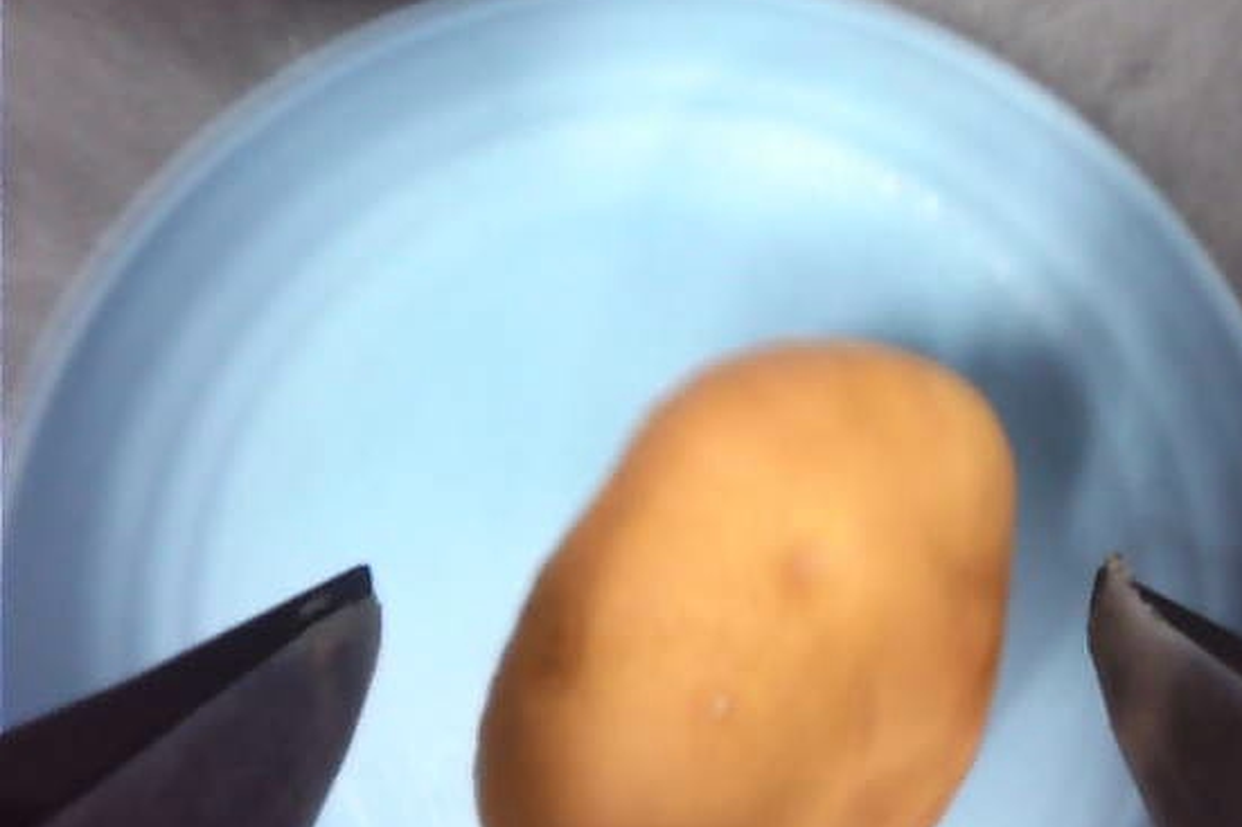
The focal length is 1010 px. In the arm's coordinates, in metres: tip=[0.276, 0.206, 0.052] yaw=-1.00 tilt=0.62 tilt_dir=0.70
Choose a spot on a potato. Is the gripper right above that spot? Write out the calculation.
Potato: at (767, 629)
Going straight down, the gripper lands at: (738, 594)
Error right in the image ≈ 0.005 m
Error up in the image ≈ -0.005 m
Image right, in the arm's axes = (cos(yaw), sin(yaw)) = (cos(-1.00), sin(-1.00)) = (0.540, -0.841)
Image up, in the arm's axes = (-sin(yaw), cos(yaw)) = (0.841, 0.540)
Move = error right * image right + error up * image up = 0.005 * (0.540, -0.841) + (-0.005) * (0.841, 0.540) = (-0.002, -0.007) m
Goal = tip + move = (0.276, 0.206) + (-0.002, -0.007) = (0.274, 0.199) m
Length of the move = sqrt((-0.002)^2 + (-0.007)^2) = 0.007 m
Lined up (within 0.02 m)? 0.007 < 0.02, so yes
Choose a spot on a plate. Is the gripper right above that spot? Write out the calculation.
Plate: at (454, 267)
Going straight down, the gripper lands at: (738, 594)
Error right in the image ≈ -0.053 m
Error up in the image ≈ 0.058 m
Image right, in the arm's axes = (cos(yaw), sin(yaw)) = (cos(-1.00), sin(-1.00)) = (0.540, -0.841)
Image up, in the arm's axes = (-sin(yaw), cos(yaw)) = (0.841, 0.540)
Move = error right * image right + error up * image up = -0.053 * (0.540, -0.841) + 0.058 * (0.841, 0.540) = (0.020, 0.076) m
Goal = tip + move = (0.276, 0.206) + (0.020, 0.076) = (0.296, 0.282) m
Length of the move = sqrt(0.020^2 + 0.076^2) = 0.079 m
Lined up (within 0.02 m)? 0.079 >= 0.02, so no
